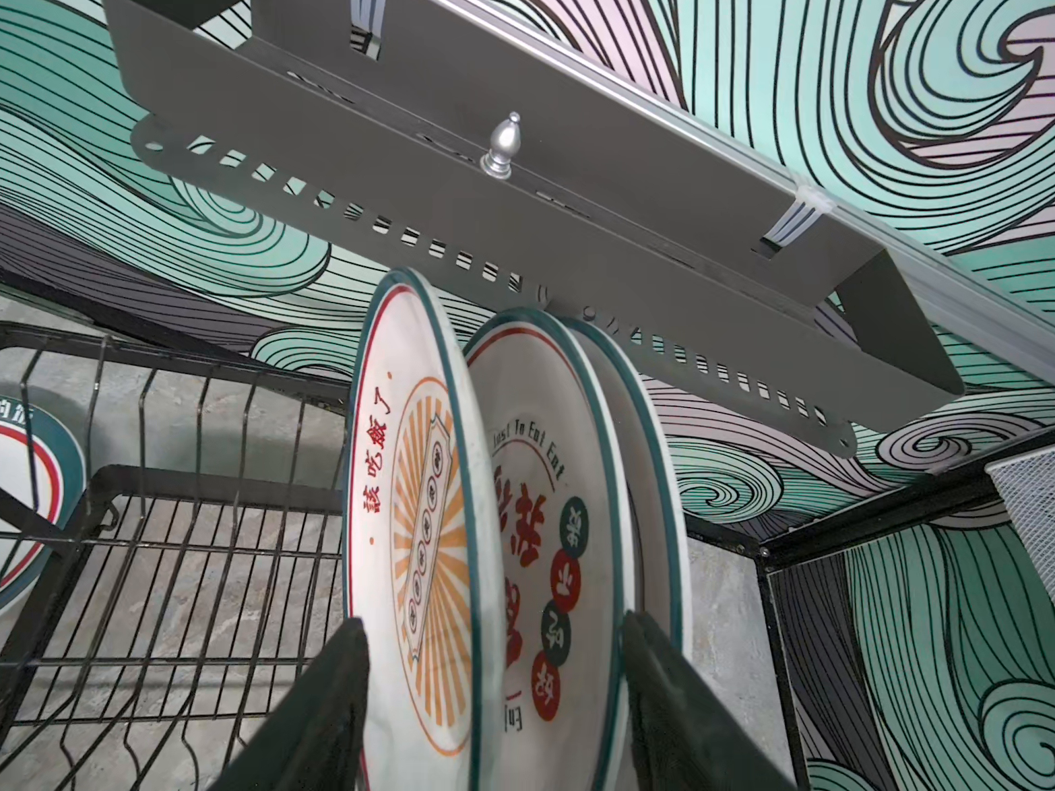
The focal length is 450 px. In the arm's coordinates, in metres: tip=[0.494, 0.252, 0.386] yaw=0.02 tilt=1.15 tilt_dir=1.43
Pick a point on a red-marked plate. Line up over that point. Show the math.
Red-marked plate: at (535, 542)
Spot straight below the gripper: (490, 641)
Error right in the picture ≈ 0.029 m
Error up in the picture ≈ 0.034 m
Picture right, in the arm's axes = (cos(yaw), sin(yaw)) = (cos(0.02), sin(0.02)) = (1.000, 0.020)
Picture up, in the arm's axes = (-sin(yaw), cos(yaw)) = (-0.020, 1.000)
Move = error right × picture right + error up × picture up = 0.029 × (1.000, 0.020) + 0.034 × (-0.020, 1.000) = (0.028, 0.035) m
Goal = tip + move = (0.494, 0.252) + (0.028, 0.035) = (0.522, 0.287) m
Length of the move = √(0.028² + 0.035²) = 0.045 m
Lined up before moving (within 0.02 m)? 0.045 ≥ 0.02, so no
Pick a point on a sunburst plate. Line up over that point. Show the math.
Sunburst plate: at (424, 527)
Spot straight below the gripper: (490, 641)
Error right in the picture ≈ -0.005 m
Error up in the picture ≈ 0.040 m
Picture right, in the arm's axes = (cos(yaw), sin(yaw)) = (cos(0.02), sin(0.02)) = (1.000, 0.020)
Picture up, in the arm's axes = (-sin(yaw), cos(yaw)) = (-0.020, 1.000)
Move = error right × picture right + error up × picture up = -0.005 × (1.000, 0.020) + 0.040 × (-0.020, 1.000) = (-0.006, 0.040) m
Goal = tip + move = (0.494, 0.252) + (-0.006, 0.040) = (0.488, 0.292) m
Length of the move = √((-0.006)² + 0.040²) = 0.040 m
Lined up before moving (within 0.02 m)? 0.040 ≥ 0.02, so no
